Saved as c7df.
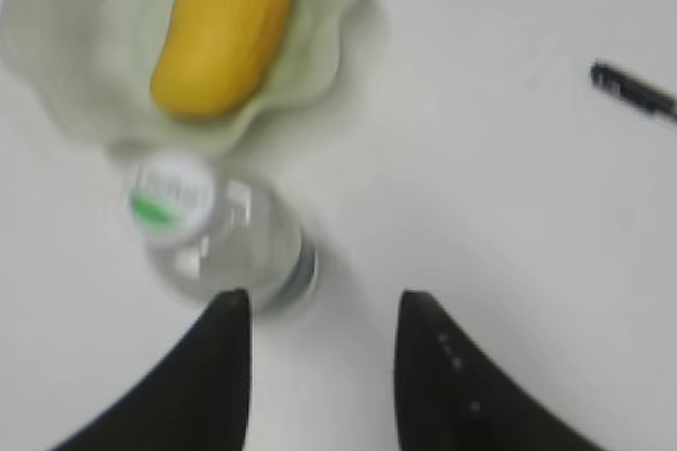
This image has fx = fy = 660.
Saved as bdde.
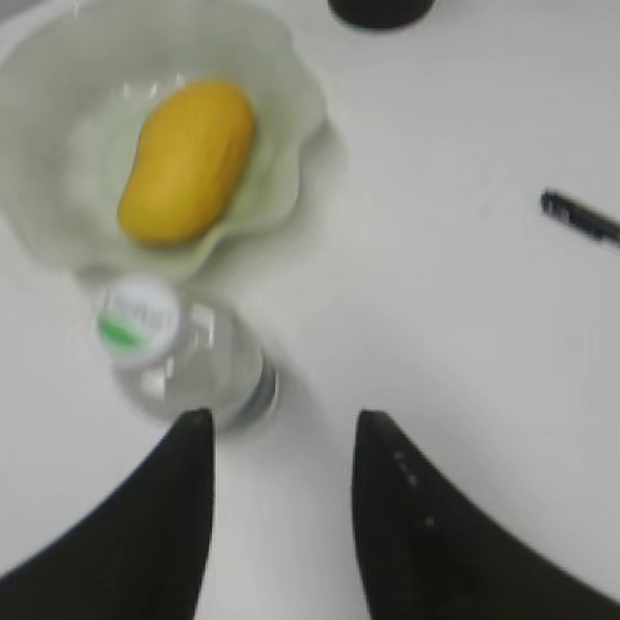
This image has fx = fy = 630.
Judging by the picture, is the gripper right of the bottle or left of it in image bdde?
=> right
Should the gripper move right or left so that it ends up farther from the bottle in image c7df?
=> right
